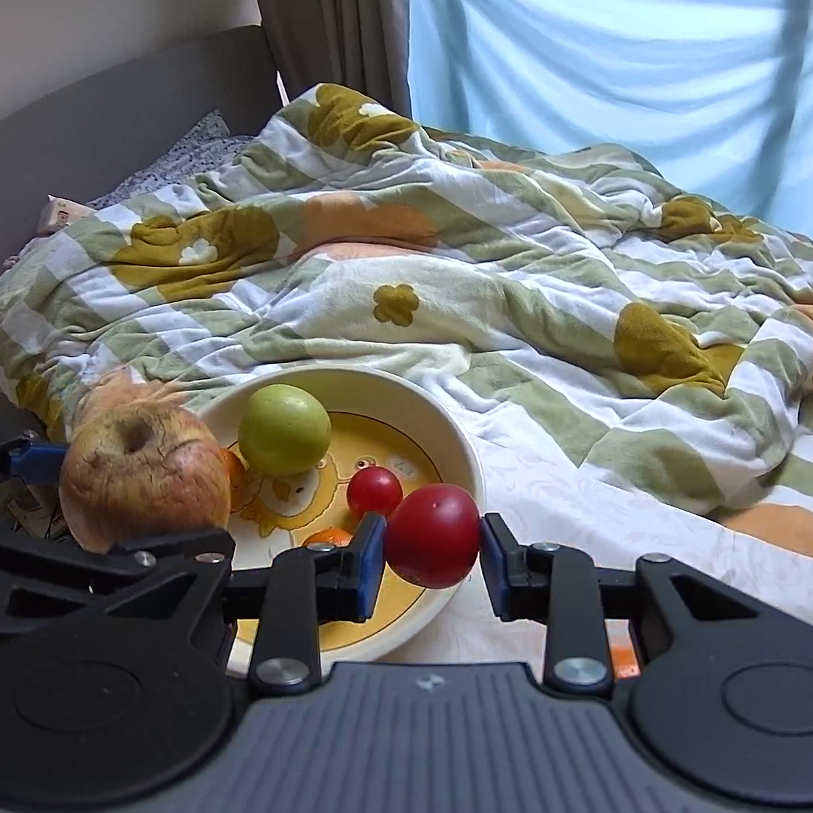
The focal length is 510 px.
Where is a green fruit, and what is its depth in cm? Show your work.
Location: (285, 429)
Edges: (284, 384), (284, 479)
Apparent span = 479 - 384 = 95 px
Actual span ≈ 5.4 cm
Distance = focal length * actual span / apparent span = 510 * 5.4 / 95 = 29.0 cm
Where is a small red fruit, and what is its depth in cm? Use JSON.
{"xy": [375, 490], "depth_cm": 25.9}
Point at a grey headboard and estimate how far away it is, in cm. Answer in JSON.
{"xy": [49, 151], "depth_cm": 76.7}
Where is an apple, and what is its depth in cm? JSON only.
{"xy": [145, 480], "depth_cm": 14.9}
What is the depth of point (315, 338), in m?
0.67
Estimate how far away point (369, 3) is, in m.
1.00
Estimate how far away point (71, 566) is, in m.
0.11
